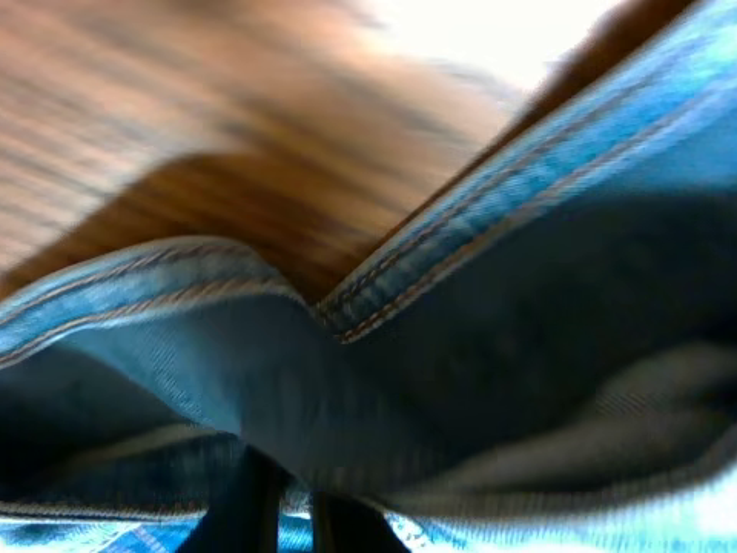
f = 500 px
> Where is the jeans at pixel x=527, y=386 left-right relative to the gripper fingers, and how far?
Something like 1.7 inches right.
